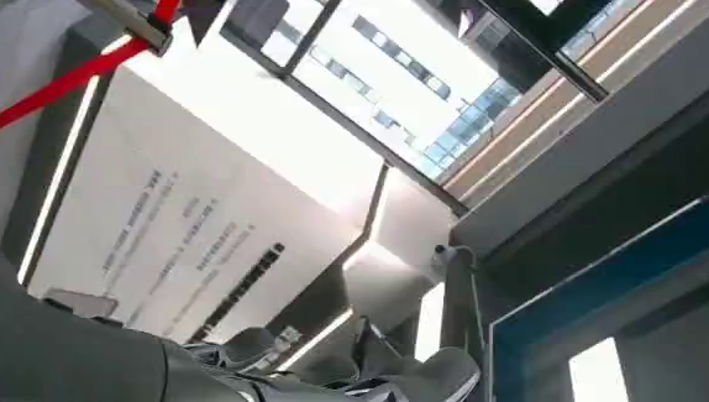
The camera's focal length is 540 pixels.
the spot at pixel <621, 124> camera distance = 333 centimeters.
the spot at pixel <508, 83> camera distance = 393 centimeters.
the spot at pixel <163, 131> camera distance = 319 centimeters.
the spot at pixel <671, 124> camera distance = 326 centimeters.
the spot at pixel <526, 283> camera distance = 376 centimeters.
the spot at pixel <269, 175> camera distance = 324 centimeters.
